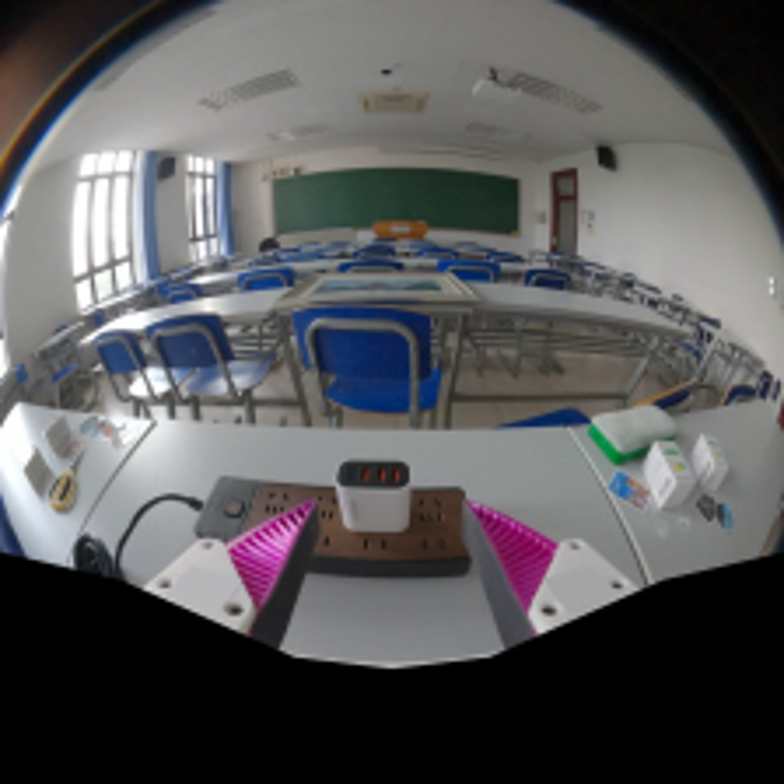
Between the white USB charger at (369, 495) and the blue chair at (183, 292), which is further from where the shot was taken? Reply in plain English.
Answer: Of the blue chair at (183, 292) and the white USB charger at (369, 495), the one with the larger depth is the blue chair.
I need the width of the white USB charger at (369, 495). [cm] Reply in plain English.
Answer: Side to side, the width of the white USB charger at (369, 495) is about 4.5 cm.
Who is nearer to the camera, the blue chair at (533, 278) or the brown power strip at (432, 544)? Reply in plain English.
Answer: Between the blue chair at (533, 278) and the brown power strip at (432, 544), the lens is nearest to the brown power strip.
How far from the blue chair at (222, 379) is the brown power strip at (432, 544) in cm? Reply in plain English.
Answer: The distance from the brown power strip at (432, 544) to the blue chair at (222, 379) is 123.2 cm.
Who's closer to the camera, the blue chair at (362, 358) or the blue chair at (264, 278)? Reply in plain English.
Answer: Checking the blue chair at (362, 358) against the blue chair at (264, 278), the one with less depth is the blue chair at (362, 358).
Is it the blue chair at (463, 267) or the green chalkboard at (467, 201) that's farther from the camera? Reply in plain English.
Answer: Between the blue chair at (463, 267) and the green chalkboard at (467, 201), the one lying at greater depth is the green chalkboard.
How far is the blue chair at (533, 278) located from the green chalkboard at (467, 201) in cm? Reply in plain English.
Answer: The straight-line distance between the blue chair at (533, 278) and the green chalkboard at (467, 201) is 534.2 cm.
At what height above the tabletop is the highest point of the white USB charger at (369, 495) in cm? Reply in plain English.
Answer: Measured up from the tabletop, the highest point of the white USB charger at (369, 495) is at 8.6 cm.
